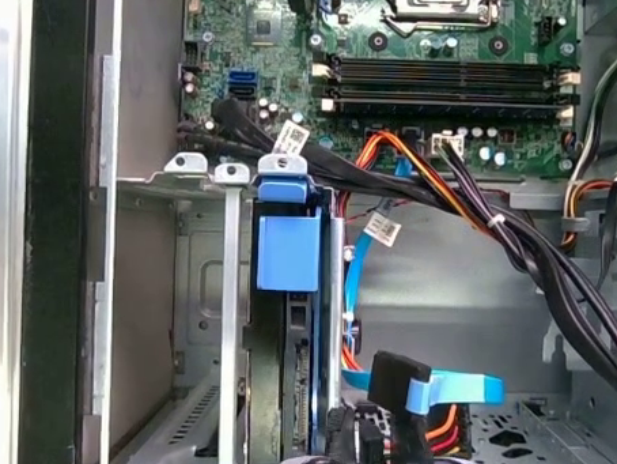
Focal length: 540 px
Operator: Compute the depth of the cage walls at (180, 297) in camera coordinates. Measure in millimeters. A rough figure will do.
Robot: 346 mm
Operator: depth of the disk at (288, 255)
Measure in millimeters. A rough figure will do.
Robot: 190 mm
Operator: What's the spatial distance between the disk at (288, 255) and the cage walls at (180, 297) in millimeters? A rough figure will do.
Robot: 176 mm
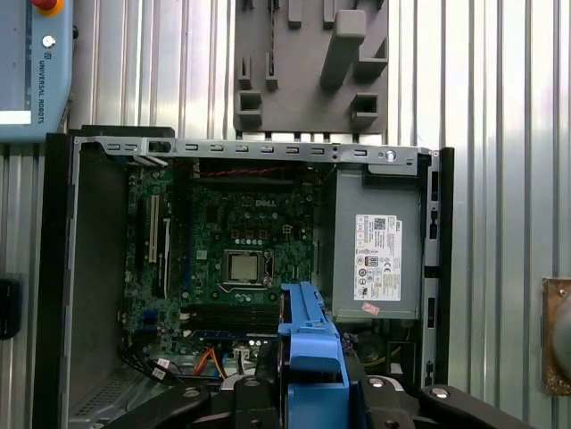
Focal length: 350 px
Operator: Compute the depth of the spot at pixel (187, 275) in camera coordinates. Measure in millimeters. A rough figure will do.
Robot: 455 mm
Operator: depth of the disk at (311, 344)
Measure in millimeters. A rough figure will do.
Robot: 127 mm
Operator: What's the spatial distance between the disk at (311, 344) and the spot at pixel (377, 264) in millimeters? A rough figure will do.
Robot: 207 mm
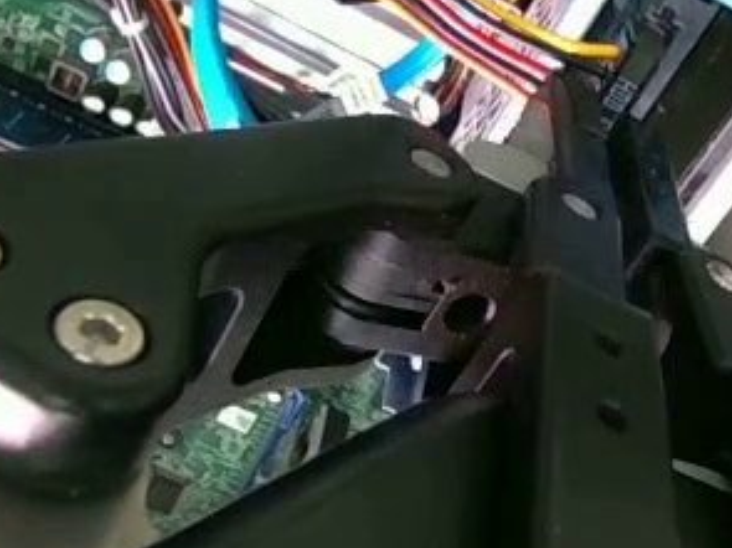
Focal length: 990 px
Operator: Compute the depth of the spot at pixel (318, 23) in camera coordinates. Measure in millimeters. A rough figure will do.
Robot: 323 mm
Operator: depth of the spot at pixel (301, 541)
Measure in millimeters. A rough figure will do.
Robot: 71 mm
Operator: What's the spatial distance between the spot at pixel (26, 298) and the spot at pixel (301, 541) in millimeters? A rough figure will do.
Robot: 26 mm
